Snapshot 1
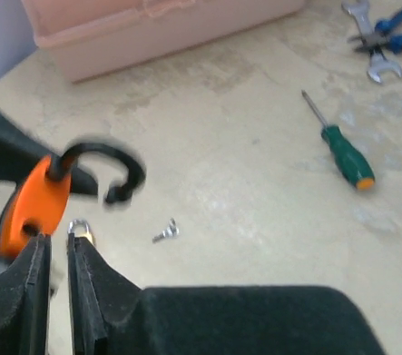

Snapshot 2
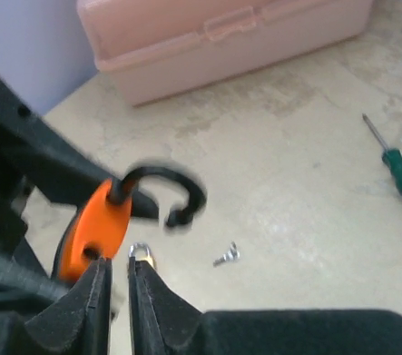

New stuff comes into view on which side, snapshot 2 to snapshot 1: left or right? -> right
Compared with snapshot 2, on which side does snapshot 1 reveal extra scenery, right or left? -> right
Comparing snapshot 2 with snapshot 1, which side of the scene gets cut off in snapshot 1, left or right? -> left
